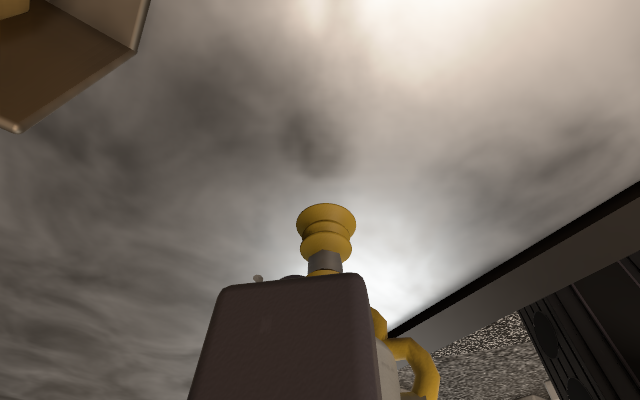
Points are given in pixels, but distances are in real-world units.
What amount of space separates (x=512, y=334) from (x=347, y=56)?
2180mm

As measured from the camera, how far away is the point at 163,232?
0.540 feet

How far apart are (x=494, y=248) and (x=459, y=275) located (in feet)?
0.085

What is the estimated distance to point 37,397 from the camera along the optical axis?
0.327m

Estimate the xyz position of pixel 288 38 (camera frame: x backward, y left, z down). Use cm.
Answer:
(-10.4, 1.0, -5.2)

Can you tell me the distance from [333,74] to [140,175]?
0.307 ft

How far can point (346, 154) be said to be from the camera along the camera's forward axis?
13.2cm

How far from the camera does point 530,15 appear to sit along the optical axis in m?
0.099

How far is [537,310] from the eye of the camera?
0.841 metres

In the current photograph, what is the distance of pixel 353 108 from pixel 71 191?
132 millimetres

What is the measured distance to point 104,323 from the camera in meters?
0.226

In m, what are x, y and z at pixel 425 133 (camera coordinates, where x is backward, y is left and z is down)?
(-0.125, -0.041, -0.026)

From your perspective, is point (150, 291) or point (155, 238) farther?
point (150, 291)

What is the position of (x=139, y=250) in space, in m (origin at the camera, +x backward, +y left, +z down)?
(-0.174, 0.097, 0.027)

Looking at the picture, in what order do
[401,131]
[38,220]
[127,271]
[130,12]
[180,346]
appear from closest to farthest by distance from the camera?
[130,12]
[401,131]
[38,220]
[127,271]
[180,346]

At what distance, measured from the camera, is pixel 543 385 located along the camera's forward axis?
7.502ft

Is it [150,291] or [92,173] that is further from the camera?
[150,291]

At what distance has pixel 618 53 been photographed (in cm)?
10.5

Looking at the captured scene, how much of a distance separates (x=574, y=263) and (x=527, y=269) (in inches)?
0.87

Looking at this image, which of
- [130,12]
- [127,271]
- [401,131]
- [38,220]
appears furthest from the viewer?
[127,271]

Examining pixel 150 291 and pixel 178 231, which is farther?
pixel 150 291

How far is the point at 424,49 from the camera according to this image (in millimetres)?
105

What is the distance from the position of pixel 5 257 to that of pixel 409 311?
0.237m
